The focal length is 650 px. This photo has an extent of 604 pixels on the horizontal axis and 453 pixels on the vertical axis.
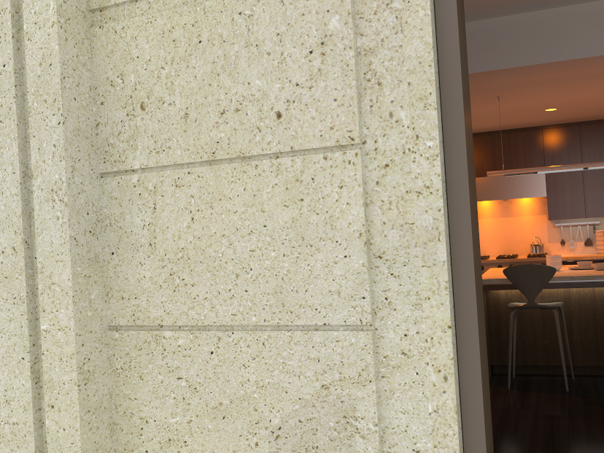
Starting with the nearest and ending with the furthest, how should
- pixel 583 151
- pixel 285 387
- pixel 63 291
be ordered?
1. pixel 285 387
2. pixel 63 291
3. pixel 583 151

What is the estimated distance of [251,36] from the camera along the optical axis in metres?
2.04

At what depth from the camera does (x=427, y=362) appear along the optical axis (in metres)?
1.85

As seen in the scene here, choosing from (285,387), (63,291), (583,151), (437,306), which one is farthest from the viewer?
(583,151)

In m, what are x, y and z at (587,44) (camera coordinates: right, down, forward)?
(2.13, -1.36, 4.73)

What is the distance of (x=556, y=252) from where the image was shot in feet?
27.6

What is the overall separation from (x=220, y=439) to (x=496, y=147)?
708 cm

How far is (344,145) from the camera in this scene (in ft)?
6.33

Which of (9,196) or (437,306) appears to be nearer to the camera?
(437,306)

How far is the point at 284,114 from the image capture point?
6.54 feet

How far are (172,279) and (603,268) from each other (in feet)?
15.2

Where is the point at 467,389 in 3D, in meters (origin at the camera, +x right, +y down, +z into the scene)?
(0.48, 0.47, 1.86)

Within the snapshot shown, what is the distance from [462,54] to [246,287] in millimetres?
970

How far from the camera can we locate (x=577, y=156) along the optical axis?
801 cm

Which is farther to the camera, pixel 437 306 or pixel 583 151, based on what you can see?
pixel 583 151

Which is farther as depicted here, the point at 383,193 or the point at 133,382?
the point at 133,382

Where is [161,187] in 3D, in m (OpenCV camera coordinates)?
(-0.47, -0.13, 2.19)

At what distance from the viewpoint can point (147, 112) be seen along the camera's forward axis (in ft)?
7.24

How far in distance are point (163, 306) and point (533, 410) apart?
3511 millimetres

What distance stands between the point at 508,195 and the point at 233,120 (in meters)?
6.90

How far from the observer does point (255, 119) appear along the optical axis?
204 centimetres

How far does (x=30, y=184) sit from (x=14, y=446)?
904 millimetres

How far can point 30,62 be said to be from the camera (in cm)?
222
